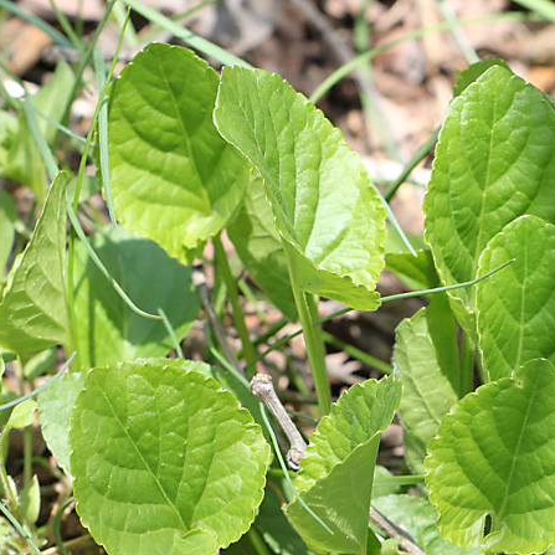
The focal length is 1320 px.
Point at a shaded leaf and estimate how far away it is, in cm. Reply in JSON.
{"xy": [307, 186], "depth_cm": 20.0}
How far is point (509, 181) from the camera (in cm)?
20.8
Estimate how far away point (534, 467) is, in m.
0.189
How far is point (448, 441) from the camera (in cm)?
18.6
